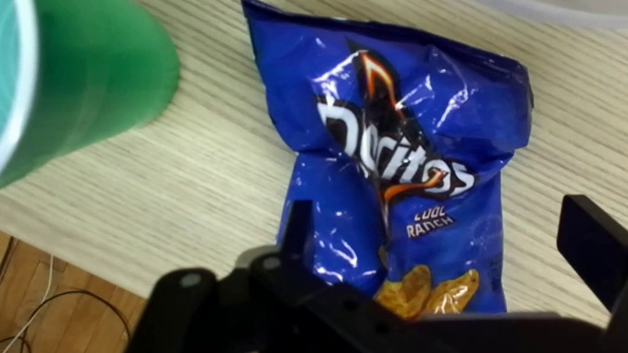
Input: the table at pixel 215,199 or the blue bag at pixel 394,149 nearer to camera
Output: the blue bag
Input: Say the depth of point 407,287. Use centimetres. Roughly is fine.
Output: About 16cm from the camera.
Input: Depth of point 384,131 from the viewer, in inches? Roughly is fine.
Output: About 6in.
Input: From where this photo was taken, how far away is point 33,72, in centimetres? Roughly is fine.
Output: The depth is 10cm.
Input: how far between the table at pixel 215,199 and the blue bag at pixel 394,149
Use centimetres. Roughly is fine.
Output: About 10cm.
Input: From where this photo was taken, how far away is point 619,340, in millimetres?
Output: About 74mm.
